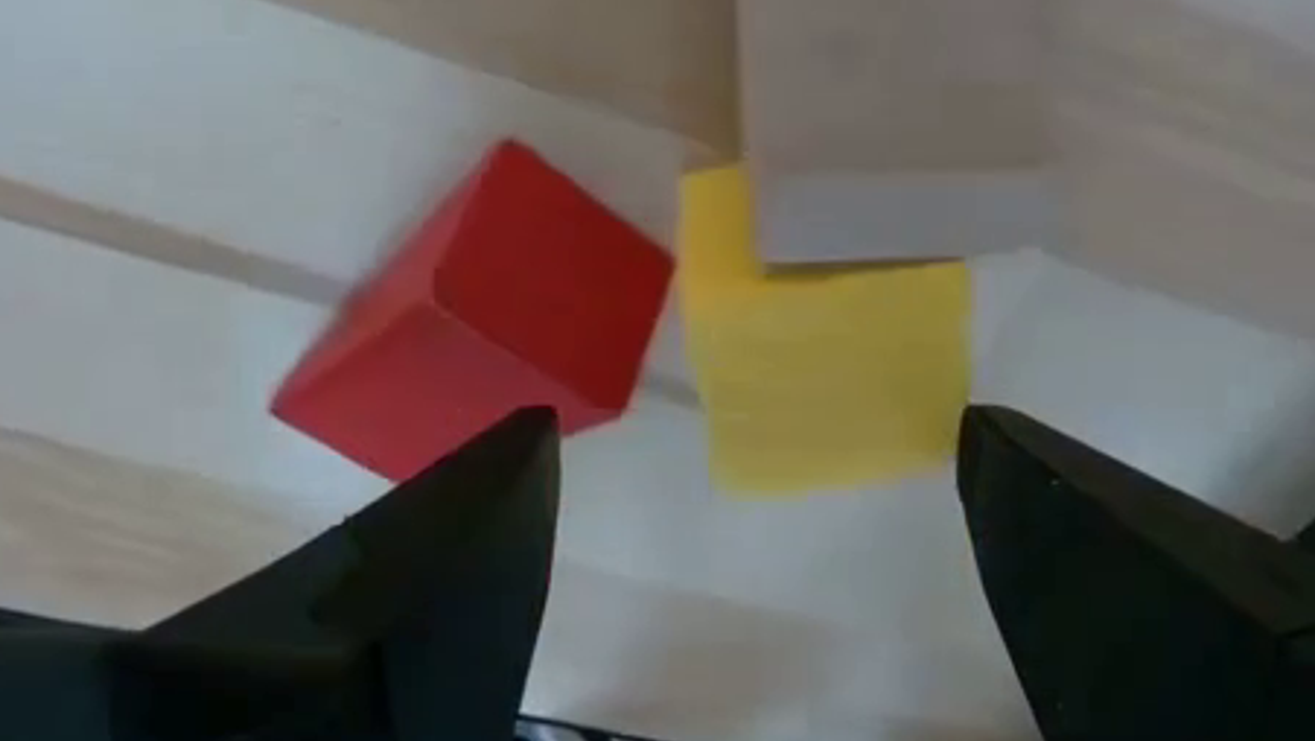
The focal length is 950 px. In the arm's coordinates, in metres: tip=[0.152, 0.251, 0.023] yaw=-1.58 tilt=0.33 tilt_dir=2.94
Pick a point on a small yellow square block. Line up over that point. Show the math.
Small yellow square block: pixel (829, 357)
Spot straight below the gripper: (769, 446)
Gap right in the image ≈ 0.006 m
Gap up in the image ≈ 0.011 m
Image right, in the arm's axes = (cos(yaw), sin(yaw)) = (cos(-1.58), sin(-1.58)) = (-0.009, -1.000)
Image up, in the arm's axes = (-sin(yaw), cos(yaw)) = (1.000, -0.009)
Move = gap right × image right + gap up × image up = 0.006 × (-0.009, -1.000) + 0.011 × (1.000, -0.009) = (0.011, -0.006) m
New position = tip + move = (0.152, 0.251) + (0.011, -0.006) = (0.163, 0.245) m
Distance to move = √(0.011² + (-0.006)²) = 0.013 m
Lined up to begin with (within 0.02 m)? 0.013 < 0.02, so yes
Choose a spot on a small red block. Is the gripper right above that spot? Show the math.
Small red block: pixel (485, 310)
Spot straight below the gripper: (769, 446)
Gap right in the image ≈ -0.034 m
Gap up in the image ≈ 0.012 m
Image right, in the arm's axes = (cos(yaw), sin(yaw)) = (cos(-1.58), sin(-1.58)) = (-0.009, -1.000)
Image up, in the arm's axes = (-sin(yaw), cos(yaw)) = (1.000, -0.009)
Move = gap right × image right + gap up × image up = -0.034 × (-0.009, -1.000) + 0.012 × (1.000, -0.009) = (0.012, 0.034) m
New position = tip + move = (0.152, 0.251) + (0.012, 0.034) = (0.164, 0.285) m
Distance to move = √(0.012² + 0.034²) = 0.036 m
Lined up (within 0.02 m)? 0.036 ≥ 0.02, so no
